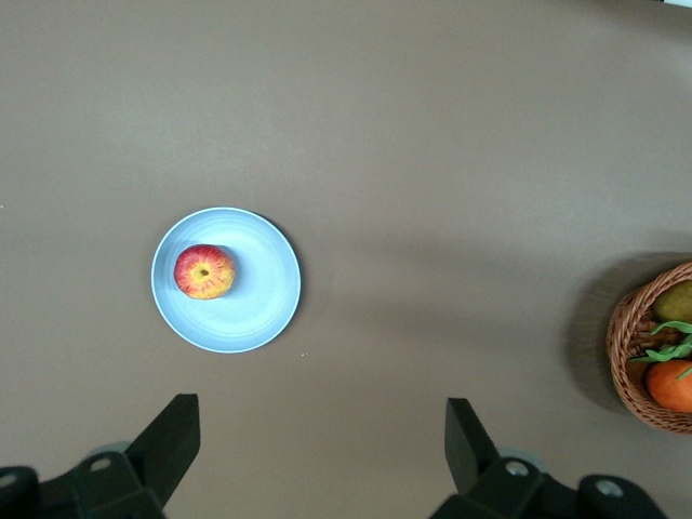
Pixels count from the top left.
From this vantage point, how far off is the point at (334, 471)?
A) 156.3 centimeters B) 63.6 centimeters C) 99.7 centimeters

B

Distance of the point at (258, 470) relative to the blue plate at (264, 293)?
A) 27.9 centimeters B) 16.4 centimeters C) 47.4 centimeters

A

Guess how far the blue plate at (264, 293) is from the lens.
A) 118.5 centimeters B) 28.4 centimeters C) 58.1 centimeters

C

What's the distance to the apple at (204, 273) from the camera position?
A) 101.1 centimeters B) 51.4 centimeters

B

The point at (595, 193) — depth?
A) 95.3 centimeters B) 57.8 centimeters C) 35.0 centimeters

B

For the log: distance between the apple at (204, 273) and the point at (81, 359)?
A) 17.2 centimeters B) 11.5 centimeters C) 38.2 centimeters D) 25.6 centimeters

D

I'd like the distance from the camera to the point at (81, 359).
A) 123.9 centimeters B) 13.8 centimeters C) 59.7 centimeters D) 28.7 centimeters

C

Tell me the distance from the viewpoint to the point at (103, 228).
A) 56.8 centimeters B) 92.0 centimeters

A

